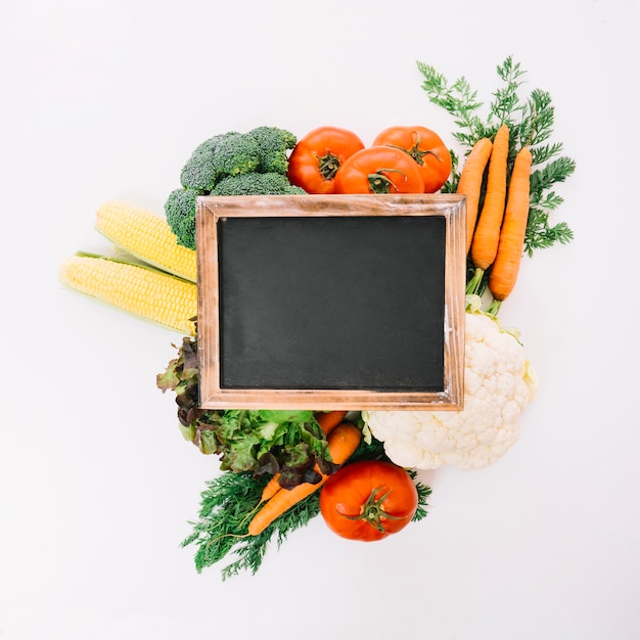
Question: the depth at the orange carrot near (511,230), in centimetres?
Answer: 79.4

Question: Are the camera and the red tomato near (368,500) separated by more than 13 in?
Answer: Yep

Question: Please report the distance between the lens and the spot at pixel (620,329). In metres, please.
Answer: 0.836

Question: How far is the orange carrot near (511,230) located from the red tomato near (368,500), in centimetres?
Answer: 27.1

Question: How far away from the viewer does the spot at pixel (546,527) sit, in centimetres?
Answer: 85.3

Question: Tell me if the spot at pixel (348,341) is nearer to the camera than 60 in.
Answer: Yep

